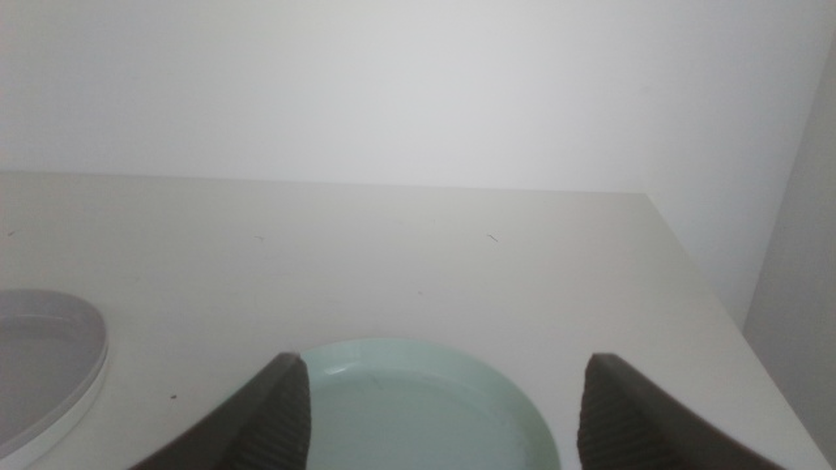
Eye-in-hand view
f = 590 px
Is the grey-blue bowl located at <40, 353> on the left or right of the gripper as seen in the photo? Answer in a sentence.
The side of the gripper that the grey-blue bowl located at <40, 353> is on is the left.
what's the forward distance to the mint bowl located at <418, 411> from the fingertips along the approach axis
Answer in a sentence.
In the gripper's forward direction, the gap from the tips to the mint bowl located at <418, 411> measures 18.3 cm.
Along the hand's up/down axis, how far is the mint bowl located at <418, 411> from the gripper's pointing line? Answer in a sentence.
The up/down move of the end effector in its own frame that lines it up with the mint bowl located at <418, 411> is 13.9 cm down.
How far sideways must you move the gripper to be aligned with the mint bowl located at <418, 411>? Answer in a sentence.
Measured sideways from the fingers, the position of the mint bowl located at <418, 411> is 0.5 cm to the left.
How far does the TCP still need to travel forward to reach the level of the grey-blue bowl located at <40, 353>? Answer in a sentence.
Looking down the gripper's axis, the fingertips are behind the grey-blue bowl located at <40, 353> by 23.4 cm.
